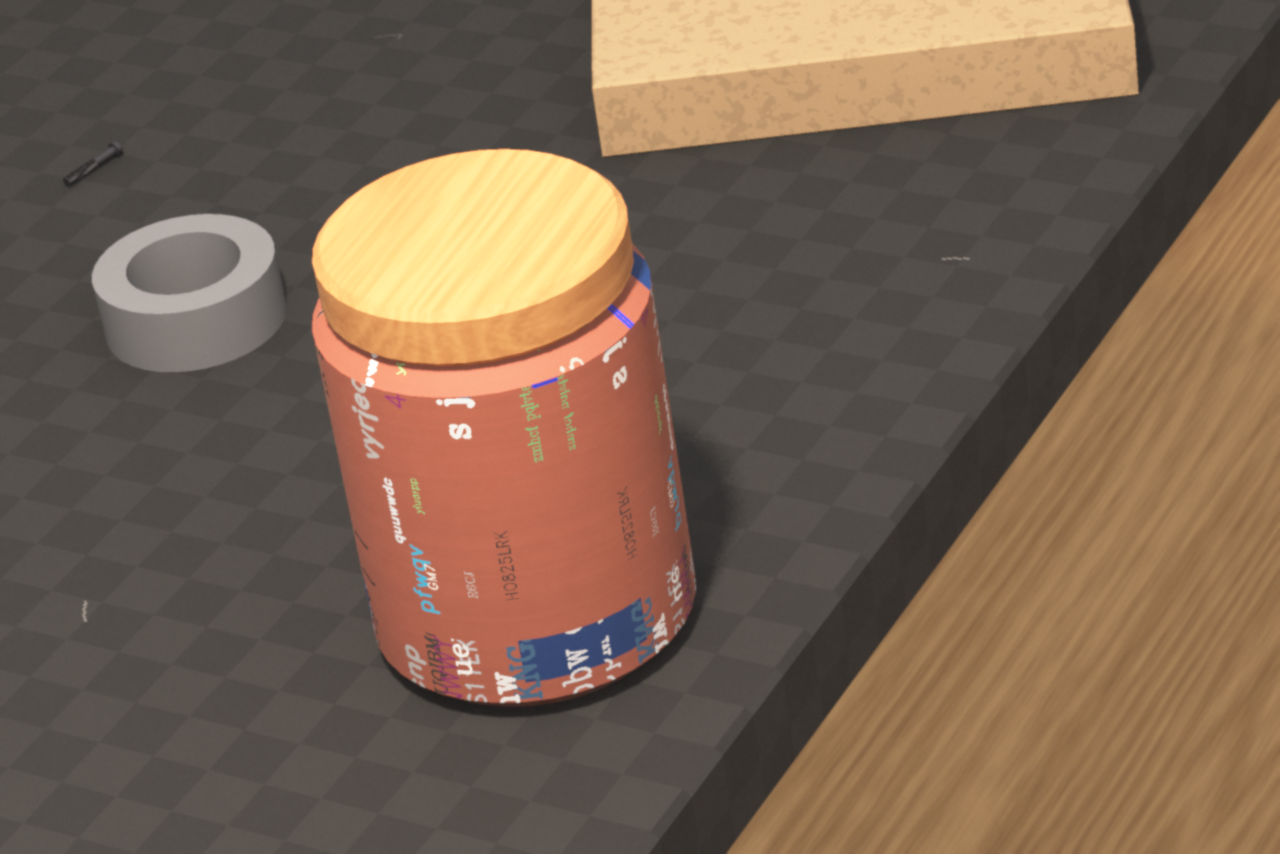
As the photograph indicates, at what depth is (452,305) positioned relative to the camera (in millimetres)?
904

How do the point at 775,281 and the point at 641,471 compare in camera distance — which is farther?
the point at 775,281

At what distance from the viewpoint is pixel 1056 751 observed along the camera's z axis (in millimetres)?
2410

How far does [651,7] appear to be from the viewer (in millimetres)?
1195

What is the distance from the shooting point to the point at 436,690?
966 mm

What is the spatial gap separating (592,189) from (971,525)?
1688mm

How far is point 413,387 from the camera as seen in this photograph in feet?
2.996

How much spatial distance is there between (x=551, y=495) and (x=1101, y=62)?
30.1cm

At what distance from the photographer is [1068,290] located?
1.088m

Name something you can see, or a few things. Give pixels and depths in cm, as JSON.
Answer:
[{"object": "bolt", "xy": [94, 163], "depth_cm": 120.4}]

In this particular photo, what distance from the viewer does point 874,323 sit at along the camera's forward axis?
108.5cm

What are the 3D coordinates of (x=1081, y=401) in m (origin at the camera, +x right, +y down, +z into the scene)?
(0.294, -0.017, 2.707)

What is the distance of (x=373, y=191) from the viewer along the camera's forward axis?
37.41 inches

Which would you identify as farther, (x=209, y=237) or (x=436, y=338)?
(x=209, y=237)

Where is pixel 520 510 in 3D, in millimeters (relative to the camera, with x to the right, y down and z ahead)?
(-27, 19, 928)

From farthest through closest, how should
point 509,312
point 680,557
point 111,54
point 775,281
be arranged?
point 111,54, point 775,281, point 680,557, point 509,312

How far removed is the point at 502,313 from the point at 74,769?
163 millimetres

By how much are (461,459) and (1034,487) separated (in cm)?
173.9
